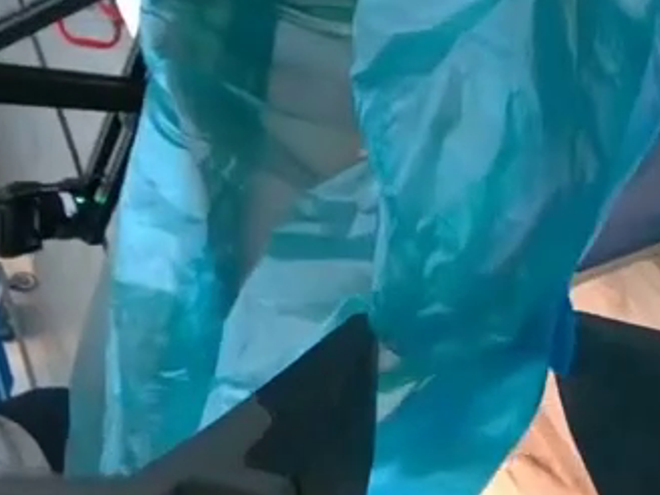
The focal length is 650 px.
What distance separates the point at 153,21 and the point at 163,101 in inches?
1.39

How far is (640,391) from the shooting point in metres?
0.08

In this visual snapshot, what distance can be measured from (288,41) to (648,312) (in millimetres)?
247

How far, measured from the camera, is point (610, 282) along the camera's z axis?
37.3 centimetres

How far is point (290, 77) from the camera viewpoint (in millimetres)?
294

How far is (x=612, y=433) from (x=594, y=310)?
0.32 meters

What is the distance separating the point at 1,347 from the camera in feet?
12.33

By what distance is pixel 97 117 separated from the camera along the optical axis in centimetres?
305.1

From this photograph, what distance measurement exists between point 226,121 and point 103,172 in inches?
28.25

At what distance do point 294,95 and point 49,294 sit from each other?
369.7cm

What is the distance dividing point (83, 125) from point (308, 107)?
3146 millimetres

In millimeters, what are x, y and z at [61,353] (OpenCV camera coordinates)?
(-1367, 542, 3541)

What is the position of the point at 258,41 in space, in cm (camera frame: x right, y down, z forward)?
(-3.1, -9.2, 29.1)

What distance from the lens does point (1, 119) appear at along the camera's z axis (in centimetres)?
401.2

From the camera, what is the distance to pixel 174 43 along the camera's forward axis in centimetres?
27.4

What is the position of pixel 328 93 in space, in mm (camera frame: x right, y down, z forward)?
(0, -70, 294)

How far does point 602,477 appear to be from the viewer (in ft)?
0.29

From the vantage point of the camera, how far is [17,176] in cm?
387.7
